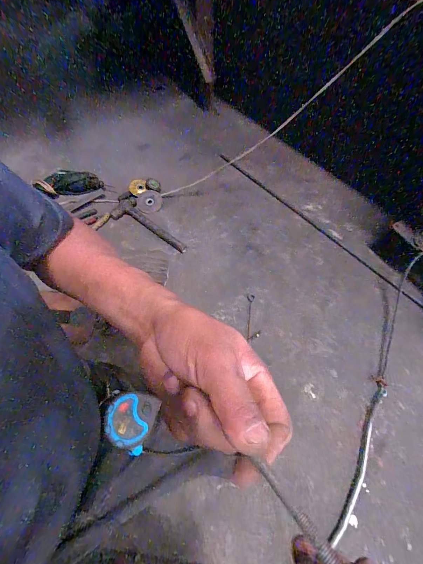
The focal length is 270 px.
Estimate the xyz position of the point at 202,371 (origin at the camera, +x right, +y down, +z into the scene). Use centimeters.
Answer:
(-0.6, 6.0, 18.1)

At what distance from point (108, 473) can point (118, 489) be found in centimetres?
2.6

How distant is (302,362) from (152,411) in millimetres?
450

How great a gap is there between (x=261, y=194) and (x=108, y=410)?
35.29 inches

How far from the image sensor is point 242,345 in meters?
0.203

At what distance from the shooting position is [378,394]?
65.6cm

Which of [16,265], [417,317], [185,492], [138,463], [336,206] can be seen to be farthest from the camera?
[336,206]

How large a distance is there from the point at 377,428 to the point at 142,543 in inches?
21.86

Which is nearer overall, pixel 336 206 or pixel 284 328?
pixel 284 328

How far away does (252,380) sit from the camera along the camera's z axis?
196mm

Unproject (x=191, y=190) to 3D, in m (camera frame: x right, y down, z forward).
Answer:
(-0.072, -0.345, 1.000)

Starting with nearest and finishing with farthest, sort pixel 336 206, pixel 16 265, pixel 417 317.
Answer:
pixel 16 265 → pixel 417 317 → pixel 336 206

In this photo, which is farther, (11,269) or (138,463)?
(138,463)

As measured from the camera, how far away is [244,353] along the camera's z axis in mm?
200

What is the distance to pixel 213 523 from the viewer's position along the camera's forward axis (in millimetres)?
548

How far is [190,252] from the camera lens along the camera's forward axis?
3.036 ft

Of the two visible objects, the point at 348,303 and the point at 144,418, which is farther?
the point at 348,303

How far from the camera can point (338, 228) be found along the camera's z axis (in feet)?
3.010

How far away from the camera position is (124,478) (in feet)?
1.221

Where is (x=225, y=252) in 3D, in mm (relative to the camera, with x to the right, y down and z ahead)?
(48, -104, 926)

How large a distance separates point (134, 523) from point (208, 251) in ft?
2.366

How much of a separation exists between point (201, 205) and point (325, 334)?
61.6cm

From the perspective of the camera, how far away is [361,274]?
83.8 centimetres
